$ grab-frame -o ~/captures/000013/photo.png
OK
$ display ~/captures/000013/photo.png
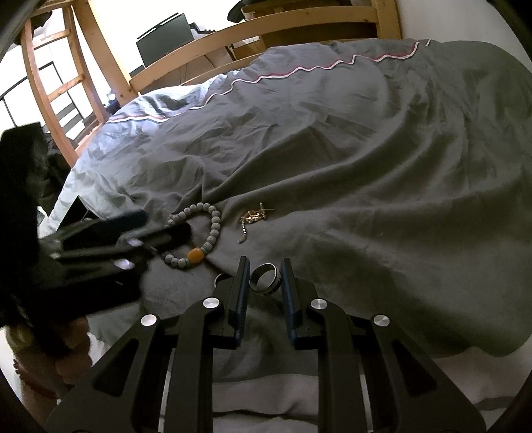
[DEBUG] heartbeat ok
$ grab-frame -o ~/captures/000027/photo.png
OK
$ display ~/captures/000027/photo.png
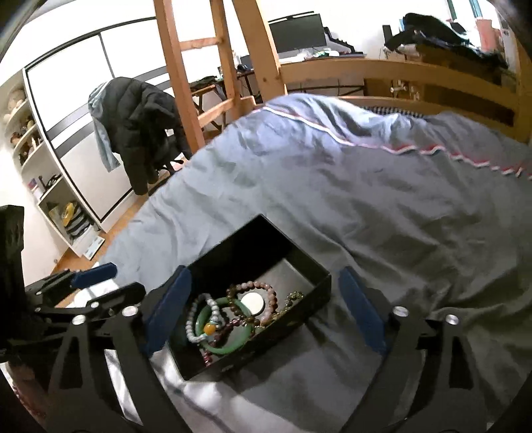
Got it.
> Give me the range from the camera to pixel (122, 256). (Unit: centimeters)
29.2 centimetres
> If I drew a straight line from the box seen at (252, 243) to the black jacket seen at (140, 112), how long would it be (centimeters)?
119.2 centimetres
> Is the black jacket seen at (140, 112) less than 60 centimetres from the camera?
no
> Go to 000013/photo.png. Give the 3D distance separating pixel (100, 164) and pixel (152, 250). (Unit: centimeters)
45.4 centimetres
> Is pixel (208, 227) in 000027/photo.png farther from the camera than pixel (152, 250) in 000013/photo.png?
yes
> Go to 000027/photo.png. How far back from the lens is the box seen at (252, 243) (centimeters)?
25.9 centimetres
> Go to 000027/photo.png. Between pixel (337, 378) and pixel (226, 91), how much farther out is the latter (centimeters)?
56.0 centimetres
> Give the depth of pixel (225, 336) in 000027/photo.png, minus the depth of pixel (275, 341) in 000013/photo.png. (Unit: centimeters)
10.4 centimetres
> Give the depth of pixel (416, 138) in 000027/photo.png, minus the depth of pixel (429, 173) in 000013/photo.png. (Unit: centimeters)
21.1 centimetres
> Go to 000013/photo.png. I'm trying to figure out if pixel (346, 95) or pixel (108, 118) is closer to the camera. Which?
pixel (346, 95)
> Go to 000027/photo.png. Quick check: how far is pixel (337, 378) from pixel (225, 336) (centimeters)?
14.0 centimetres
